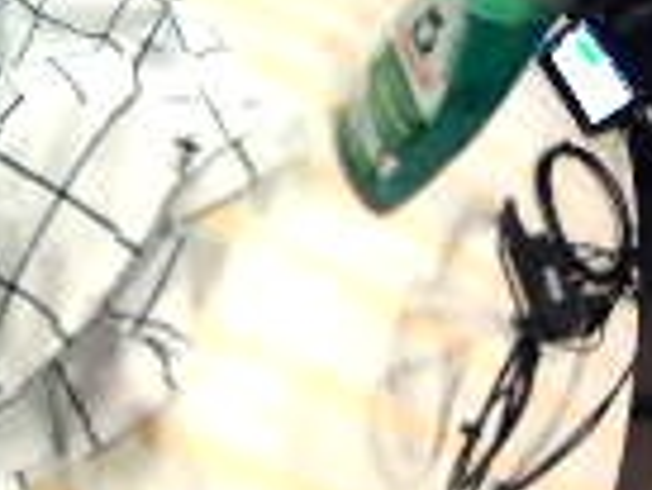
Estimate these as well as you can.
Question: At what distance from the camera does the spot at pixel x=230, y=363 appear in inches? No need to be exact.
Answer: 9 inches

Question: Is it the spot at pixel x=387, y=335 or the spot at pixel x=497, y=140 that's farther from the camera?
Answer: The spot at pixel x=497, y=140

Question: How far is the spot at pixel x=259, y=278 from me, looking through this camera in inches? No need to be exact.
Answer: 10 inches

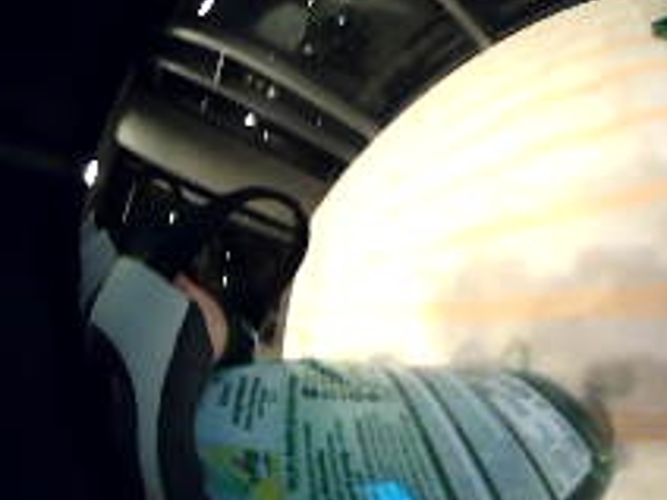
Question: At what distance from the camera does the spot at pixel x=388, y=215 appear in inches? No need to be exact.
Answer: 15 inches

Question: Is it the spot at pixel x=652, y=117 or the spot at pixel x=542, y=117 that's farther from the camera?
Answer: The spot at pixel x=542, y=117

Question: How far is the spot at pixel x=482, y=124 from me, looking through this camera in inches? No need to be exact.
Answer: 9 inches

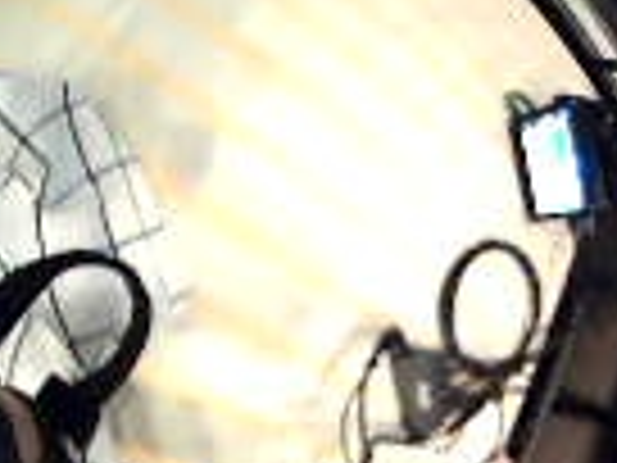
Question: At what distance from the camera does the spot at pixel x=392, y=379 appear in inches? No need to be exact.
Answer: 12 inches

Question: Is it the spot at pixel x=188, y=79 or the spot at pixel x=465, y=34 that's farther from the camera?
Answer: The spot at pixel x=465, y=34

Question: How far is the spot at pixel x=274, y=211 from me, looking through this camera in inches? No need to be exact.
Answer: 12 inches

